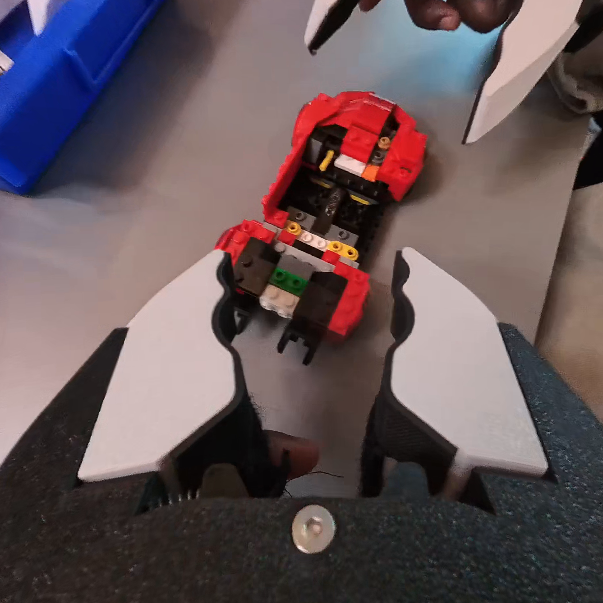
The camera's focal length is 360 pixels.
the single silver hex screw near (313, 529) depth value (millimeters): 55
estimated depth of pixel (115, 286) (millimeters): 180
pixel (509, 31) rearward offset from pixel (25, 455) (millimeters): 69
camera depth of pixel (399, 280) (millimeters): 114
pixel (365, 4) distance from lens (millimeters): 188
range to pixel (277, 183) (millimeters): 174
